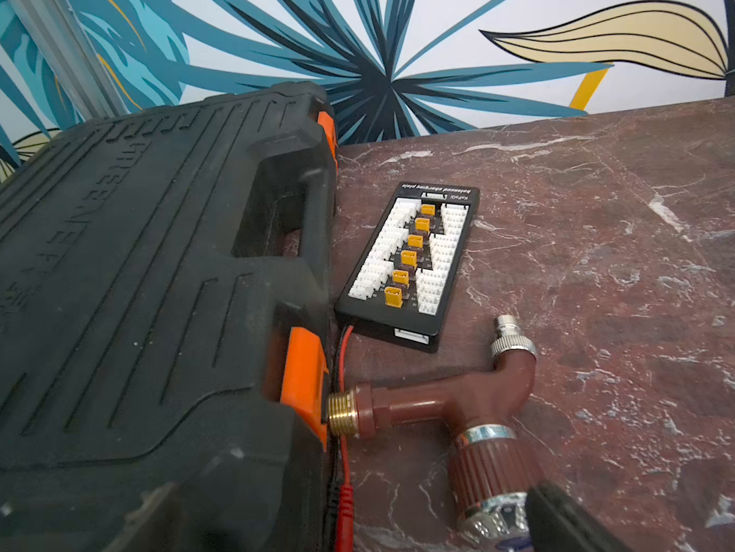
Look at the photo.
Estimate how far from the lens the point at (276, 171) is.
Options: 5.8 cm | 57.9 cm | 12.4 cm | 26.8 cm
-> 26.8 cm
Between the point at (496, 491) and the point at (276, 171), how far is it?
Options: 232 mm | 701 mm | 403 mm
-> 232 mm
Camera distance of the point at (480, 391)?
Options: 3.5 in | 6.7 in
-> 6.7 in
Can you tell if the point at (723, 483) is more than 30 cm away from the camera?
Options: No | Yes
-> No
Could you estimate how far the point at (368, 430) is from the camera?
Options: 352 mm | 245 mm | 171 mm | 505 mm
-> 171 mm
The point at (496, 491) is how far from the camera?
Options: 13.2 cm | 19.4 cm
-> 13.2 cm
